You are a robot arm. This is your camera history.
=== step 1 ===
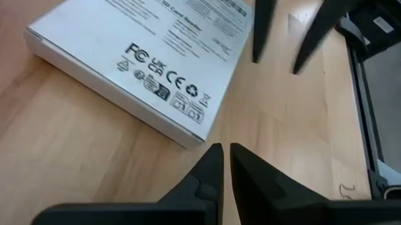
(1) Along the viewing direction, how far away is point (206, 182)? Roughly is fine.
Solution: Around 7 centimetres
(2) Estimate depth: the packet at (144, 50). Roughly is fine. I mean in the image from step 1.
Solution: Around 11 centimetres
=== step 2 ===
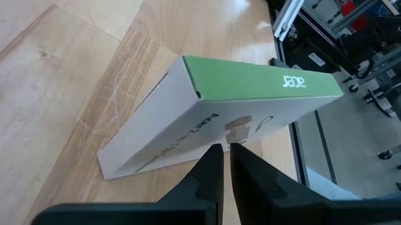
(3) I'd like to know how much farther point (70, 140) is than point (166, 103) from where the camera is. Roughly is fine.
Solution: Around 4 centimetres
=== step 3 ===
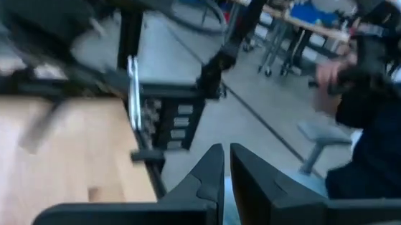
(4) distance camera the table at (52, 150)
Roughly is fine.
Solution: Around 37 centimetres
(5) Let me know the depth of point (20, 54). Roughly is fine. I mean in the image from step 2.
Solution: Around 13 centimetres
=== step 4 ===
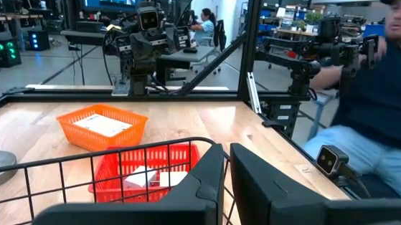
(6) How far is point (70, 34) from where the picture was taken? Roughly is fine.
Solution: Around 126 centimetres
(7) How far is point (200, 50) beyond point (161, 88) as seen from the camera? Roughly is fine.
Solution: Around 62 centimetres
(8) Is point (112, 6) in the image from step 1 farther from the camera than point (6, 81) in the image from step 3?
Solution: No
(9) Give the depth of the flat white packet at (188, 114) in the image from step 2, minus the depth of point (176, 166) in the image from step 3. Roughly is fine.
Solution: -156 centimetres
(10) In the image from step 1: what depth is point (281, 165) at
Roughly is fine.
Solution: Around 14 centimetres
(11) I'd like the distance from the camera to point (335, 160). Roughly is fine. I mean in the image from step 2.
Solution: Around 217 centimetres
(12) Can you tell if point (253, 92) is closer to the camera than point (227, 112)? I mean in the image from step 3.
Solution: No
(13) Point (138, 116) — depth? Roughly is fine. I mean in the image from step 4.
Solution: Around 52 centimetres
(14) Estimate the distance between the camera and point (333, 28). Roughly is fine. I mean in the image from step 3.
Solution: Around 328 centimetres
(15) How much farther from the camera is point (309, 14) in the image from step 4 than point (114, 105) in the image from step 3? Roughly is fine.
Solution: 383 centimetres
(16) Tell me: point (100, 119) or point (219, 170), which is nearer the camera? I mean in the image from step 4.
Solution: Point (219, 170)
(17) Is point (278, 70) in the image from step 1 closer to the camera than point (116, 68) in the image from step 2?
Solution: No
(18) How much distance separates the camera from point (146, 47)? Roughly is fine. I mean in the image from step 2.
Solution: Around 18 centimetres
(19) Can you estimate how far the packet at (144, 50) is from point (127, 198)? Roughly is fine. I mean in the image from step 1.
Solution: Around 7 centimetres
